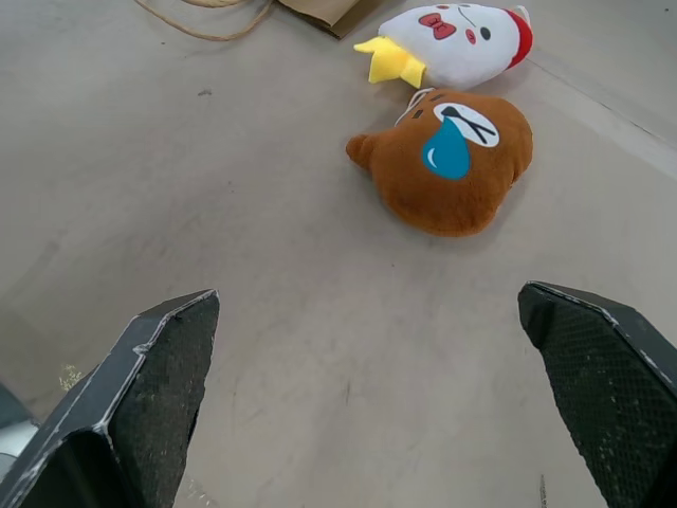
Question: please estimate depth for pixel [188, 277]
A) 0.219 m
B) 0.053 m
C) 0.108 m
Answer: A

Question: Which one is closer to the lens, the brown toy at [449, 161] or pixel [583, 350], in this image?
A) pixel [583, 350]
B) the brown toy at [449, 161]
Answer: A

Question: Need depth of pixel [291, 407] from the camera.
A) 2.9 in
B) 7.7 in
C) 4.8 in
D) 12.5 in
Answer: B

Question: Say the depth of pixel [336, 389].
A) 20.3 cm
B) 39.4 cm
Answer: A

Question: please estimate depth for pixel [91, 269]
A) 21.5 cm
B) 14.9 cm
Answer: A

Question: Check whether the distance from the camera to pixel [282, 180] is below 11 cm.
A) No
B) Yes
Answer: A

